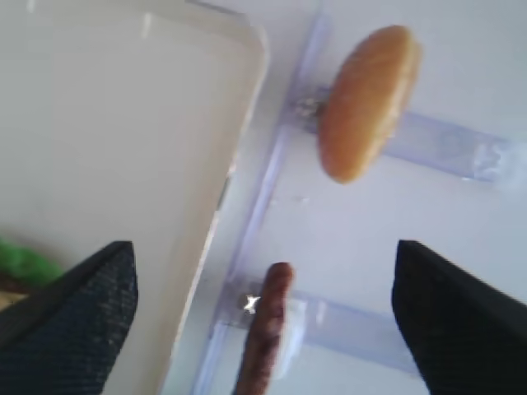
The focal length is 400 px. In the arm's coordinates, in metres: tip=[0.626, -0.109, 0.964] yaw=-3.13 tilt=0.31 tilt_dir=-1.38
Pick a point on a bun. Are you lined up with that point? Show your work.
Bun: pixel (375, 78)
Going straight down, the gripper lands at: (276, 201)
Error right in the picture ≈ 0.051 m
Error up in the picture ≈ 0.073 m
Picture right, in the arm's axes = (cos(yaw), sin(yaw)) = (cos(-3.13), sin(-3.13)) = (-1.000, -0.012)
Picture up, in the arm's axes = (-sin(yaw), cos(yaw)) = (0.012, -1.000)
Move = error right * picture right + error up * picture up = 0.051 * (-1.000, -0.012) + 0.073 * (0.012, -1.000) = (-0.050, -0.074) m
Target = tip + move = (0.626, -0.109) + (-0.050, -0.074) = (0.576, -0.183) m
Length of the move = sqrt((-0.050)^2 + (-0.074)^2) = 0.089 m
Lined up (within 0.02 m)? 0.089 >= 0.02, so no
